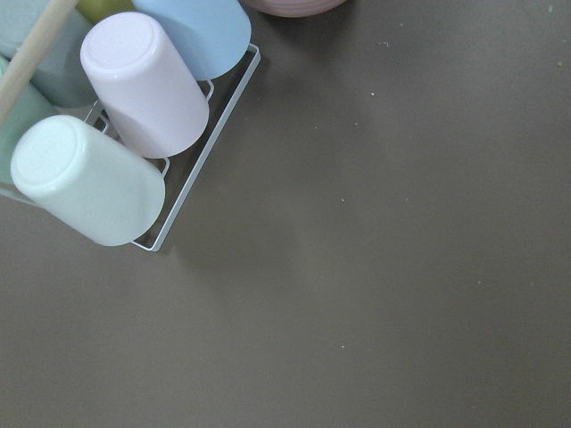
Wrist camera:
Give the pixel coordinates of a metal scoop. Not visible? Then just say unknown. unknown
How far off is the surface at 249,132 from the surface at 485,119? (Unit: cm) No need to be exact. 23
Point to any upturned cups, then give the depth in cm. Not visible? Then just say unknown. 142,84, 27 centimetres
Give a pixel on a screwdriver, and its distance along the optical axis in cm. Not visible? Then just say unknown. unknown
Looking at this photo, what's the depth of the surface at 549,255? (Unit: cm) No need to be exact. 37
